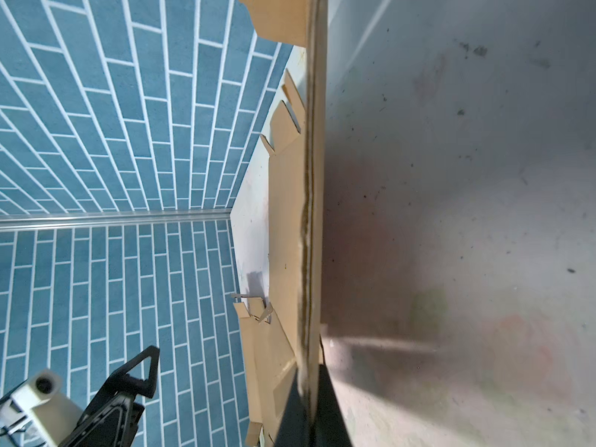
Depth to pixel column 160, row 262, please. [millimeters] About 859 millimeters
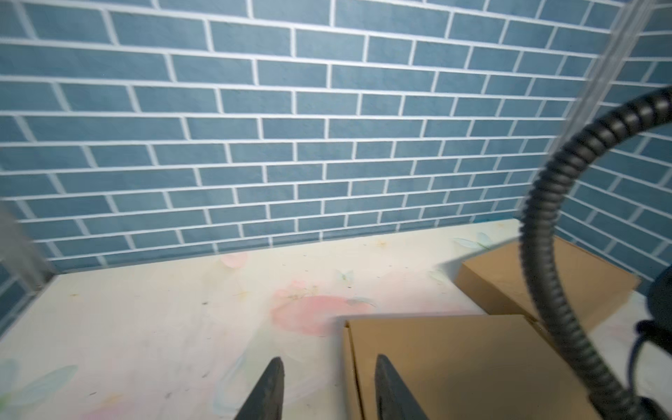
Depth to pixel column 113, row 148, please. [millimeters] About 395 millimeters
